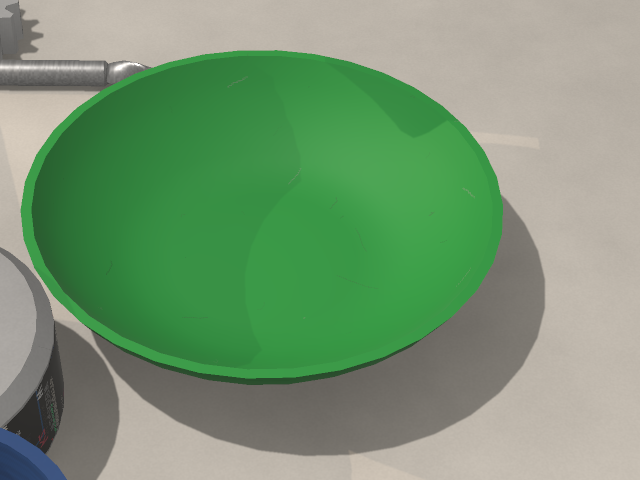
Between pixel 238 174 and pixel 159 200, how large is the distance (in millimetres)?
28

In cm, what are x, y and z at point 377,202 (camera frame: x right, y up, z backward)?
(1.8, 1.2, -42.1)

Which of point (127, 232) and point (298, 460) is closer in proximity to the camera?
point (298, 460)

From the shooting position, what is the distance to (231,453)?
358 millimetres

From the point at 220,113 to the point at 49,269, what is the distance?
0.095 m

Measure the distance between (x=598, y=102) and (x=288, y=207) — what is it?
0.125 m

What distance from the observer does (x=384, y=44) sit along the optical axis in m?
0.492

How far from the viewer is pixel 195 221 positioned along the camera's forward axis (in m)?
0.415

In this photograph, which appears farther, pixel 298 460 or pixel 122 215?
pixel 122 215

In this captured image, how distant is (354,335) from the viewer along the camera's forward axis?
15.00 inches

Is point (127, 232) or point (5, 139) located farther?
point (5, 139)

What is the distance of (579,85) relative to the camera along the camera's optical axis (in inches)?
18.83

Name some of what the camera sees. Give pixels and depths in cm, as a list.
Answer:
- bowl [262, 216]: 41.8 cm

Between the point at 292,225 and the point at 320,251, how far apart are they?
1.4 centimetres

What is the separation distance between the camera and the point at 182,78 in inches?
16.93

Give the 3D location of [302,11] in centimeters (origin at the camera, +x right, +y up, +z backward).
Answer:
(-0.7, 8.6, -50.5)

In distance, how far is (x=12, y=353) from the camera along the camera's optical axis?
335mm

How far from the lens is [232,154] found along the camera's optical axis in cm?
43.3
